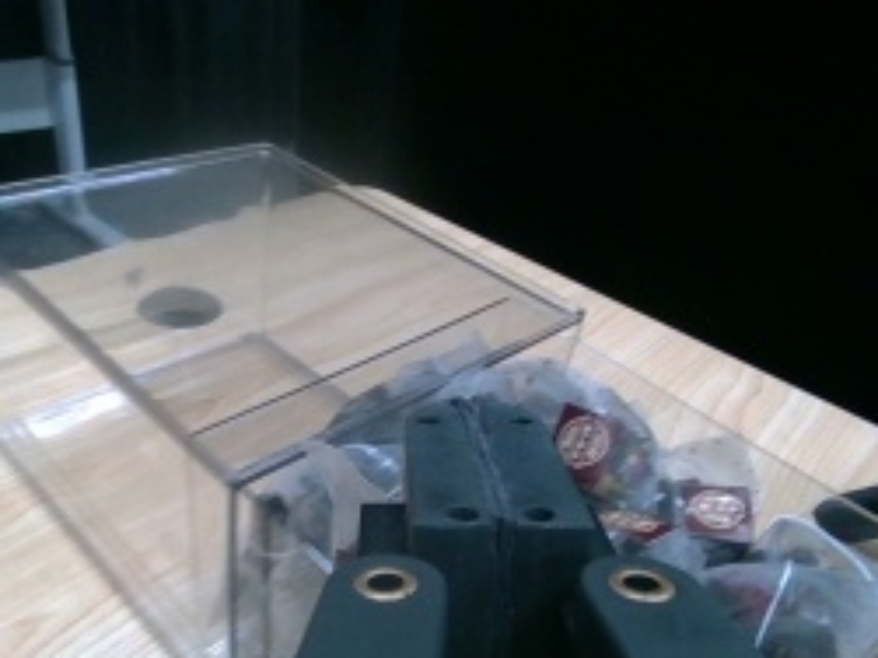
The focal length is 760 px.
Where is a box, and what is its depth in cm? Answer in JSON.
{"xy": [208, 309], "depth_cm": 39.3}
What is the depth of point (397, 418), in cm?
21.4
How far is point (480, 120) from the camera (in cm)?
118.9
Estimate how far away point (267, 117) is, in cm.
229.2
